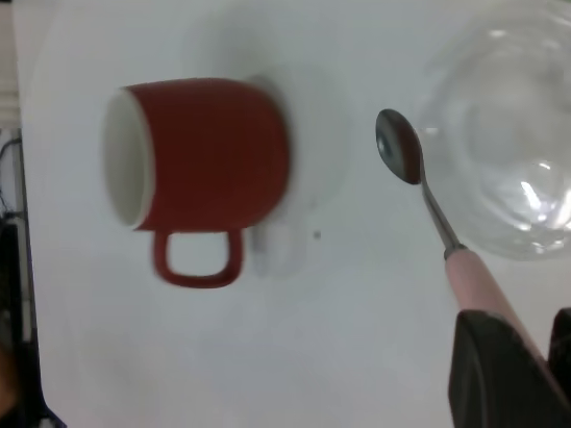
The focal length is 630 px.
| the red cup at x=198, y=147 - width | 10.4 cm |
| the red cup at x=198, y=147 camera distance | 32.5 cm |
